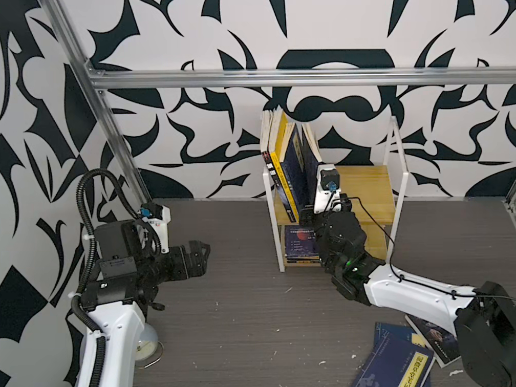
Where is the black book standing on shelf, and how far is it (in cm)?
(270, 165), 77.4 cm
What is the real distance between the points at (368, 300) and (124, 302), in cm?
38.3
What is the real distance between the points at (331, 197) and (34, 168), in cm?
61.7
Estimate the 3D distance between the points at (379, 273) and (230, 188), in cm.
73.3
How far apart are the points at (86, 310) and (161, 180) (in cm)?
78.4
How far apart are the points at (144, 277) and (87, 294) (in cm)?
7.7
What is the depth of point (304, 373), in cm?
88.8
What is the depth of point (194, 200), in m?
1.30
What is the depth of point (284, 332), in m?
0.95
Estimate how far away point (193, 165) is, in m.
1.18
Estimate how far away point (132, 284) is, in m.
0.55
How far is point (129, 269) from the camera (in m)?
0.60
